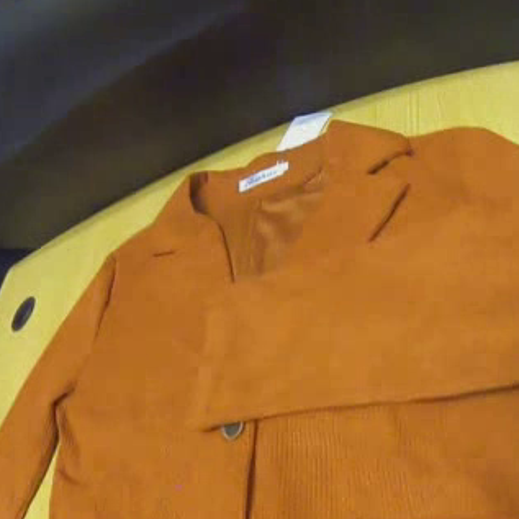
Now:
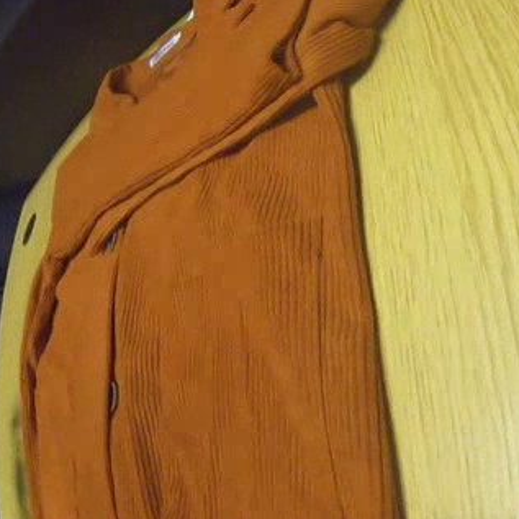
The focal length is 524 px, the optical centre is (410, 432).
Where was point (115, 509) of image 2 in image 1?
out of view
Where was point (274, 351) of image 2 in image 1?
out of view
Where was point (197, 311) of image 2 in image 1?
out of view
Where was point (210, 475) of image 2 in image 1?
out of view
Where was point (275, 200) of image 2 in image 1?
[499, 476]
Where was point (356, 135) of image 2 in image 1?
out of view
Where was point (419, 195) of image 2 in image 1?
out of view
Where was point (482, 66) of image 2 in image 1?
out of view
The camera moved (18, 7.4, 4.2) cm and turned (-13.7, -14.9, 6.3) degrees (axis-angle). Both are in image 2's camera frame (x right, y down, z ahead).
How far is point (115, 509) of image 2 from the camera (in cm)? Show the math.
In image 1: out of view, so can't triangulate
Depth by eye ≈ 28.8 cm
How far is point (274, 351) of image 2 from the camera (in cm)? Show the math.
In image 1: out of view, so can't triangulate
Depth by eye ≈ 20.8 cm
